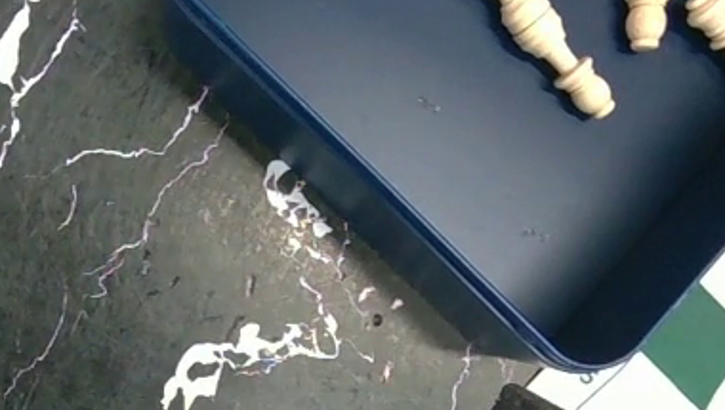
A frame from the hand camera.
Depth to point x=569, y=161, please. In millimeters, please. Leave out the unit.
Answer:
310
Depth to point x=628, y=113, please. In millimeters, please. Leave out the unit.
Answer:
317
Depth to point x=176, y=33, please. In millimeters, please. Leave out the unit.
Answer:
260
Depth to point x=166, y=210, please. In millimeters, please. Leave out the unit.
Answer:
275
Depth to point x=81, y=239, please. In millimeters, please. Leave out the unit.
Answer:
267
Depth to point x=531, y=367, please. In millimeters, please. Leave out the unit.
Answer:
303
